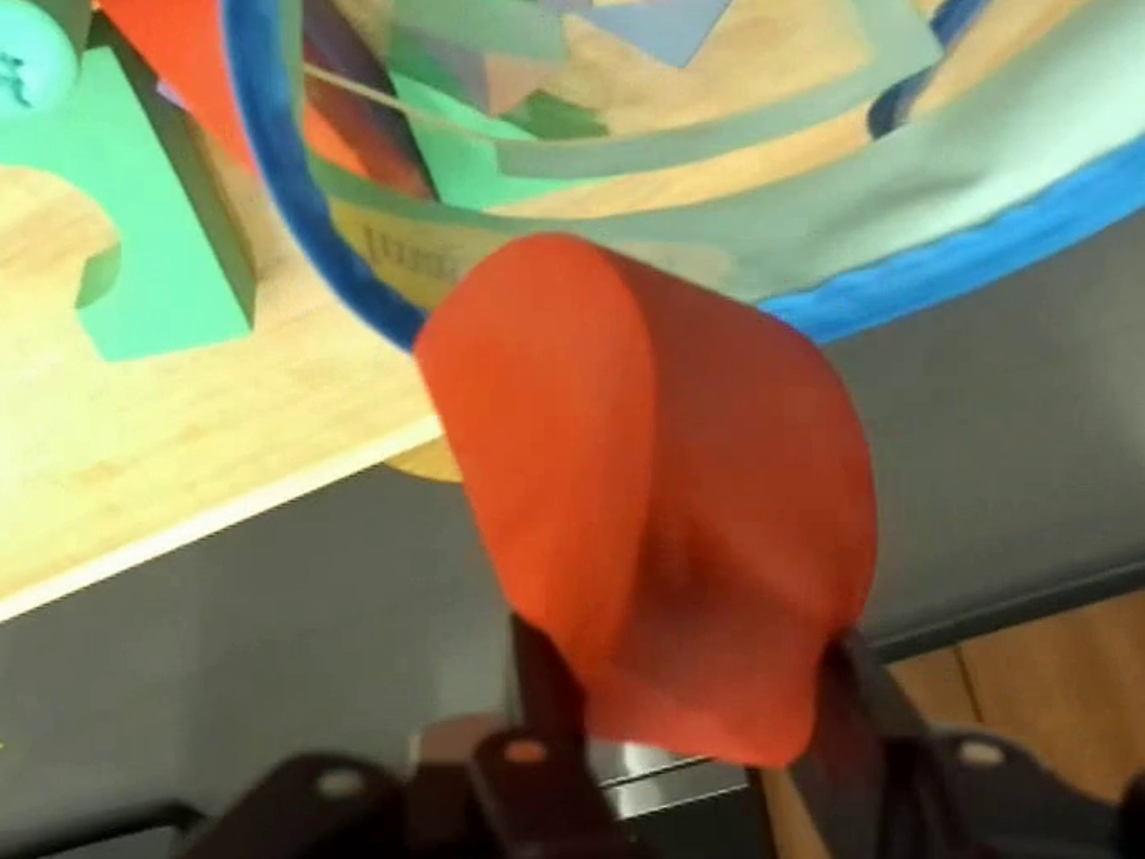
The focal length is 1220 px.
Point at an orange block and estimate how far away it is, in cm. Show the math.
Pixel: (645, 409)
Opposite edges: (584, 241), (773, 765)
Apparent size = √((773 − 584)² + (765 − 241)²) = 557 px
Real size ≈ 7.7 cm
Distance from the camera = focal length × real size / apparent size = 1220 × 7.7 / 557 = 16.9 cm
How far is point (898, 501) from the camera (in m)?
2.091
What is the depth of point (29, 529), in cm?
72.7
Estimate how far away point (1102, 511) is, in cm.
212.4
